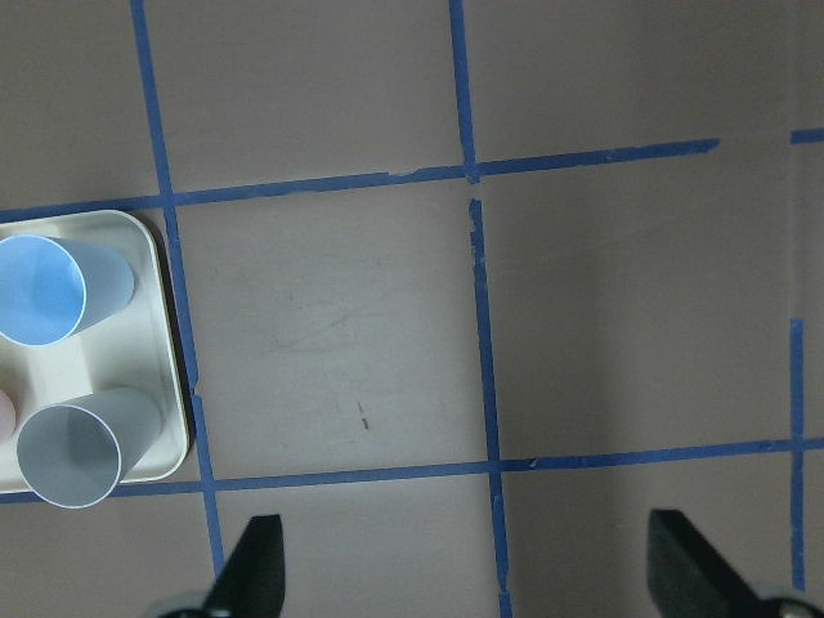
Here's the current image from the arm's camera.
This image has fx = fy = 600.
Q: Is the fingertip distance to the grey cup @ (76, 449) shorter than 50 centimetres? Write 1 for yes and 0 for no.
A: 1
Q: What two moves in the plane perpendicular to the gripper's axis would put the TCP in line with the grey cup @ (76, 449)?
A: 28.2 centimetres left; 8.7 centimetres down
